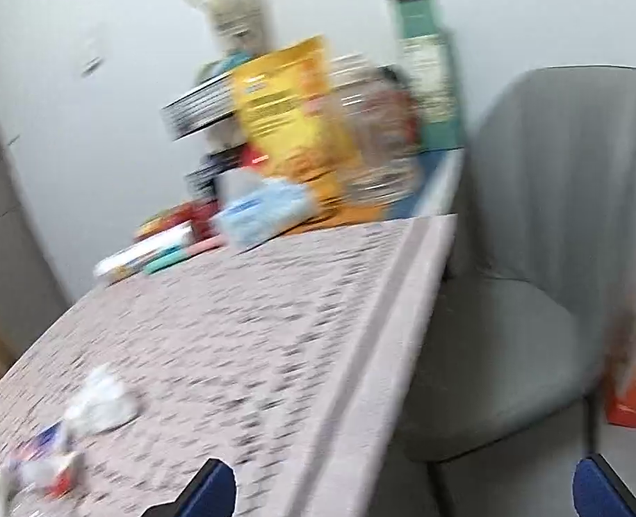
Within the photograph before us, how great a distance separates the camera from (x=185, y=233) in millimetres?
715

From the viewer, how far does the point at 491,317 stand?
778mm

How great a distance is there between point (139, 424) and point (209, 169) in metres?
0.829

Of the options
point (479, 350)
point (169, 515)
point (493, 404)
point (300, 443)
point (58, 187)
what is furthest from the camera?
point (58, 187)

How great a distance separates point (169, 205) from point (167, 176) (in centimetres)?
9.9

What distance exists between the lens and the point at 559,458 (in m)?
0.854

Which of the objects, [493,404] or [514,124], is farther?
[514,124]

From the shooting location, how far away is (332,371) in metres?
0.308

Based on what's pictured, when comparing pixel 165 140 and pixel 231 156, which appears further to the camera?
pixel 165 140

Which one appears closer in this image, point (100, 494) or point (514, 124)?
point (100, 494)

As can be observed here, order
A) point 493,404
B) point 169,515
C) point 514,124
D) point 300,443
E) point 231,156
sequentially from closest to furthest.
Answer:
point 169,515 < point 300,443 < point 493,404 < point 514,124 < point 231,156

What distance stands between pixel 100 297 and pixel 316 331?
1.736 ft

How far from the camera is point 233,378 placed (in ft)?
1.122

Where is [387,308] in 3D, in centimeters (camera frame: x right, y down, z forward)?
(6.0, 4.4, 36.5)

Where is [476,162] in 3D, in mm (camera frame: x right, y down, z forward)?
(336, -222, 880)

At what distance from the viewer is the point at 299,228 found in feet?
2.089

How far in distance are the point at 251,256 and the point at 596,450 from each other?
2.826 feet

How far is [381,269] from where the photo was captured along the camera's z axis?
0.436 m

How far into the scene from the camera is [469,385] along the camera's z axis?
643 mm

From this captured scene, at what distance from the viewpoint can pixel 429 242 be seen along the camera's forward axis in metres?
0.462

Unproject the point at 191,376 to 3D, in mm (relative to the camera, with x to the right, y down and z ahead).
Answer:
(-118, 102, 366)

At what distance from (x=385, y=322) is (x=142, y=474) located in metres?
0.231

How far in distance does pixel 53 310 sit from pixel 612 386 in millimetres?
2322
